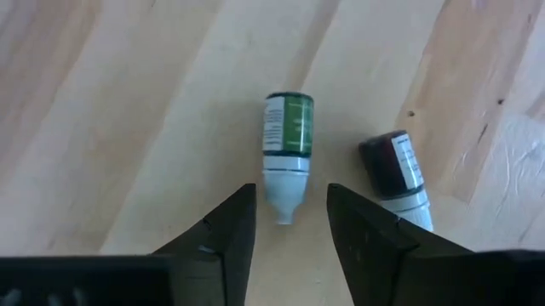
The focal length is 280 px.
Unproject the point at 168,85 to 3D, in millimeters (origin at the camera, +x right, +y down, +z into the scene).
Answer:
(-43, -28, 116)

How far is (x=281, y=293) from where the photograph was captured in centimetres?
11.1

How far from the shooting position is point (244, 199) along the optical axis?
3.60 inches

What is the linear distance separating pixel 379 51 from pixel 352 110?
0.03m

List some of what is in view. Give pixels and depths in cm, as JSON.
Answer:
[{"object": "green-labelled food coloring bottle", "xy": [288, 136], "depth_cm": 9.9}]

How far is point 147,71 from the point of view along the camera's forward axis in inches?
4.56

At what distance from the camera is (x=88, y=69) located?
11.5cm

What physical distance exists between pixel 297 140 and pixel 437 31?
8.8cm

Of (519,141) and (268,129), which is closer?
(268,129)

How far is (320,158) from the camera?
0.12 metres

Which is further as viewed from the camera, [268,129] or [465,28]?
[465,28]

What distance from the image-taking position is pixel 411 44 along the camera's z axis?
0.407 feet

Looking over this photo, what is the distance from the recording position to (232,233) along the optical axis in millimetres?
68

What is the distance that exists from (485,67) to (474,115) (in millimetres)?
23

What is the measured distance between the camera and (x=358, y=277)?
85 millimetres

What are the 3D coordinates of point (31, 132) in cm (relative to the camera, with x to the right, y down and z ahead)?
(-9.7, -0.8, 11.1)

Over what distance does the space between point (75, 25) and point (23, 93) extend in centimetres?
3.5
